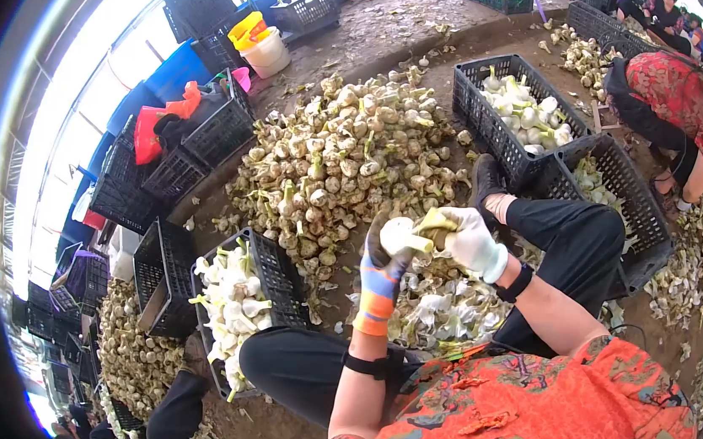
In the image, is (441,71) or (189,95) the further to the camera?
(441,71)

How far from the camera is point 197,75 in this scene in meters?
1.402

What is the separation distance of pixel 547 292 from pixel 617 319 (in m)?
0.588

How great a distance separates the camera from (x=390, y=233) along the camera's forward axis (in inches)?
14.81

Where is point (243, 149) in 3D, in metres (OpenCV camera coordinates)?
(-0.468, -0.293, 1.016)

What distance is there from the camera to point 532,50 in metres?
0.925

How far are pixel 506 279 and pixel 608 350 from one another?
178 mm

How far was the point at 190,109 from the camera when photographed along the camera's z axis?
0.864 m

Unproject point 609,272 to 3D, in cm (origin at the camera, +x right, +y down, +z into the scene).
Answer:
(47.2, 9.8, 29.4)

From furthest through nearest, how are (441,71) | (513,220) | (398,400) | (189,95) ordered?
(441,71) → (189,95) → (513,220) → (398,400)

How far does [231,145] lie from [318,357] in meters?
0.927

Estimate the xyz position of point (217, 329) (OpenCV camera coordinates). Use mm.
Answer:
(-356, 273, 561)

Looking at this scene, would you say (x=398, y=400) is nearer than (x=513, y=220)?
Yes

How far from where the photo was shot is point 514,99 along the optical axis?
2.009 feet

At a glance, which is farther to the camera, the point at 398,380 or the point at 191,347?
the point at 191,347

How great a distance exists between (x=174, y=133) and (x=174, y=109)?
4.12 inches

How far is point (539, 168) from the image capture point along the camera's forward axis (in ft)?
1.968

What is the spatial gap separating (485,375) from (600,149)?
79.7cm

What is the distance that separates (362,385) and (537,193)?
2.388 feet

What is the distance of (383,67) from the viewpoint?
1030 mm

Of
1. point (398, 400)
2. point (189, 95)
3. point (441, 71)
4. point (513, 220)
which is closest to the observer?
point (398, 400)

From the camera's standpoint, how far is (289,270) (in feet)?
2.639

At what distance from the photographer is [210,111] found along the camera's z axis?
905mm
